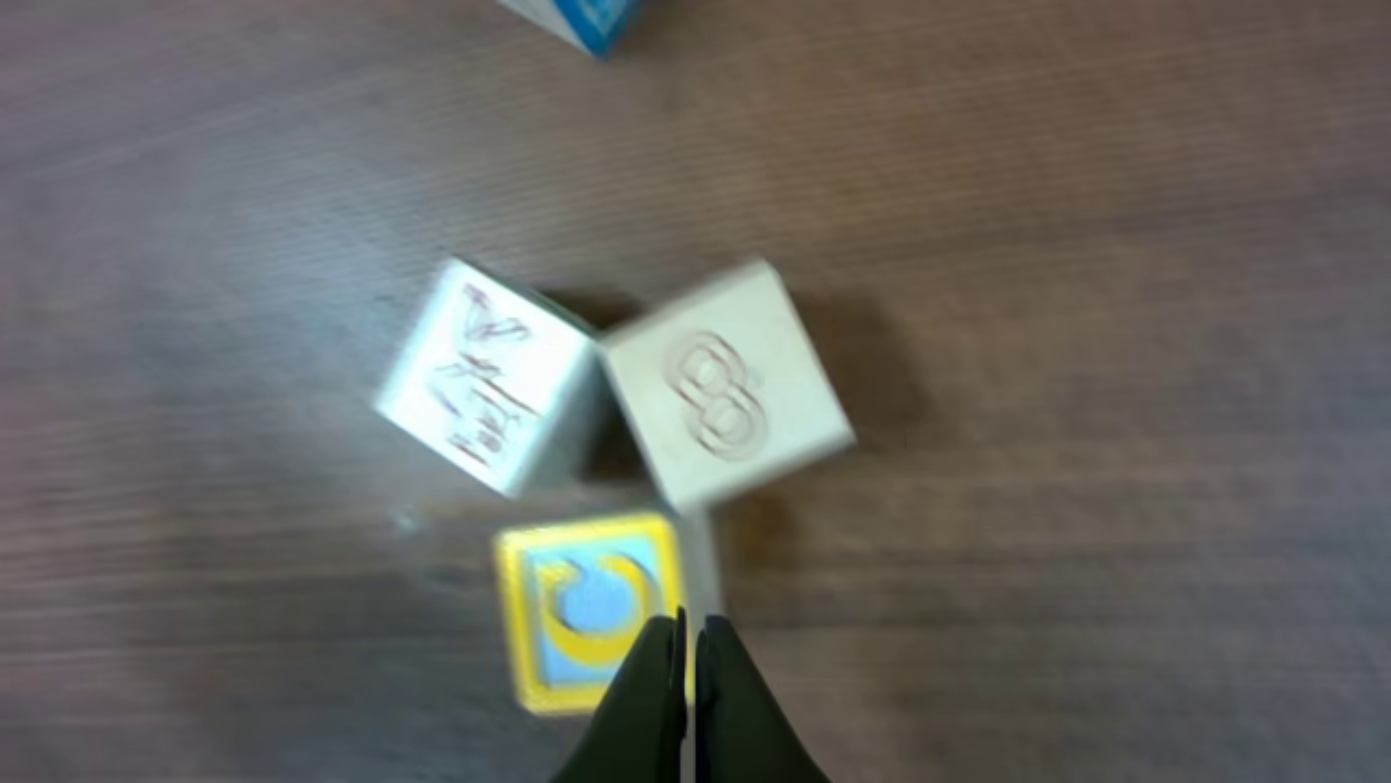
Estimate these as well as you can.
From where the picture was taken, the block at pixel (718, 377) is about 10.8 cm away.
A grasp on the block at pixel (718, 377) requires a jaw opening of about 3.0 cm.
